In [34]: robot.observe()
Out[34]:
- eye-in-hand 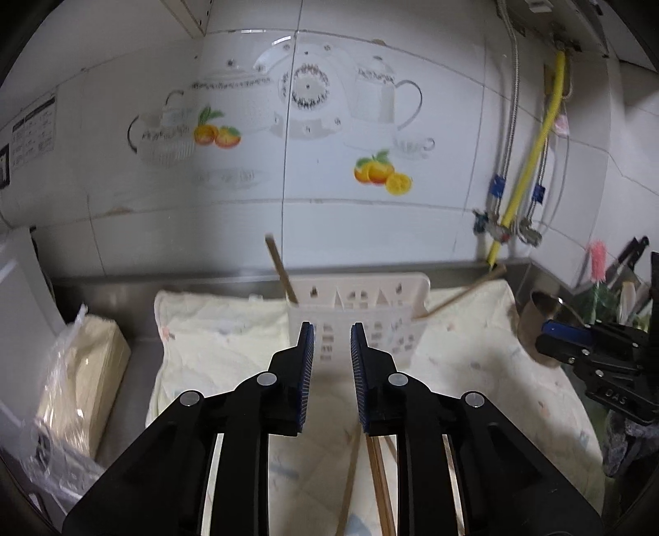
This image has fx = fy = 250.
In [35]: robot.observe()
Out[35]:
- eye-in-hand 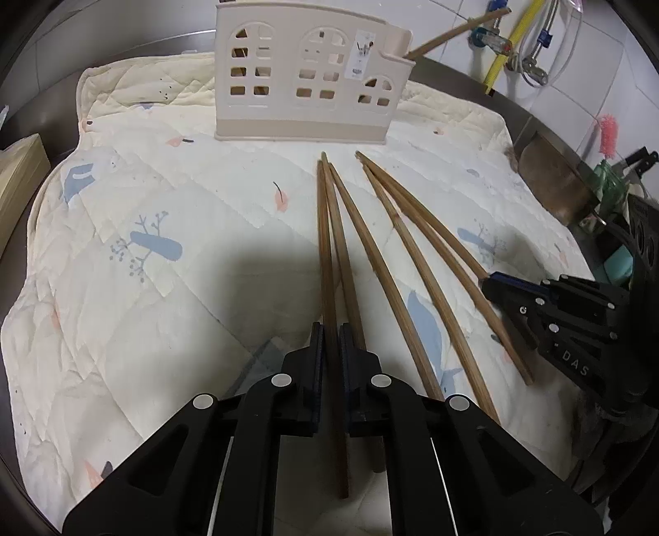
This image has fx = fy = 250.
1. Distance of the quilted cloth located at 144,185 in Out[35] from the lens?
16.2 centimetres
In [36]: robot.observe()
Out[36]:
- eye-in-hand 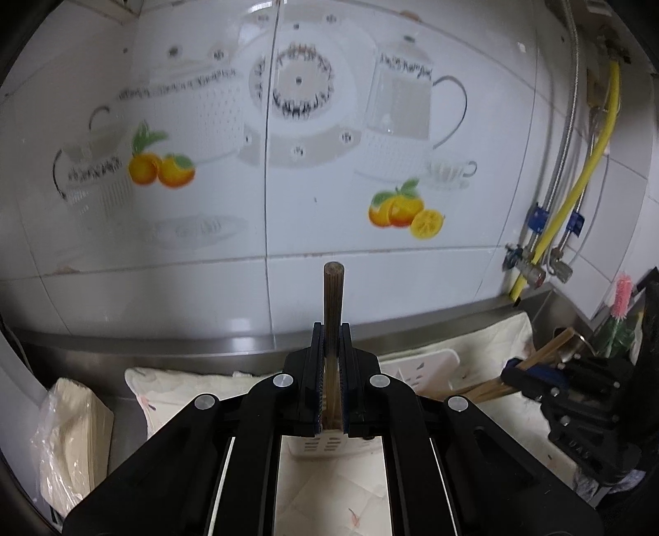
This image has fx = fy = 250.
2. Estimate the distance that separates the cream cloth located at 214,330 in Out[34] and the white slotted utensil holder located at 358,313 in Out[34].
23.4 centimetres
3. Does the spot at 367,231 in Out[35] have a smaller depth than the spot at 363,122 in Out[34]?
yes
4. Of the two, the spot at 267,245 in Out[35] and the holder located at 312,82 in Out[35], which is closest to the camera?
the spot at 267,245 in Out[35]
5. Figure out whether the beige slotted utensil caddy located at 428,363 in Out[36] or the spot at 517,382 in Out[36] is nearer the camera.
the spot at 517,382 in Out[36]
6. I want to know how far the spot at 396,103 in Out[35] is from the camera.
22.6 centimetres
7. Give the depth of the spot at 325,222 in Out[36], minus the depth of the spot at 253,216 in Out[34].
-10.6 centimetres
